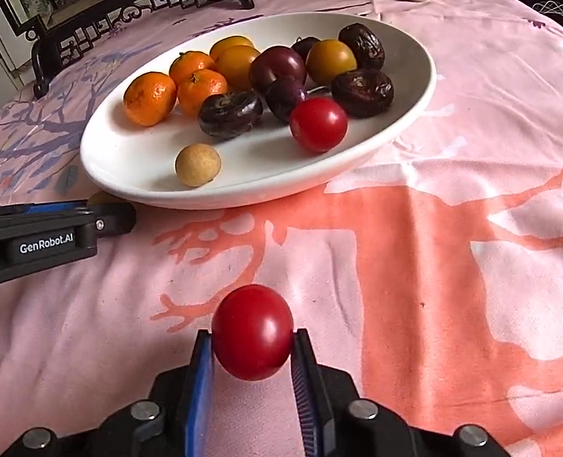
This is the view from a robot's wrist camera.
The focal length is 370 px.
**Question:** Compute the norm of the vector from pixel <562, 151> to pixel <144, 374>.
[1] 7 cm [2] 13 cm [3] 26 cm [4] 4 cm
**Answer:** [3]

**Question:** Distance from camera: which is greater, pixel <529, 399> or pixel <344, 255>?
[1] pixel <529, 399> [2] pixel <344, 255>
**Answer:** [2]

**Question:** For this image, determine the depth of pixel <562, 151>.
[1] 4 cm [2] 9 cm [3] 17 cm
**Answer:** [3]

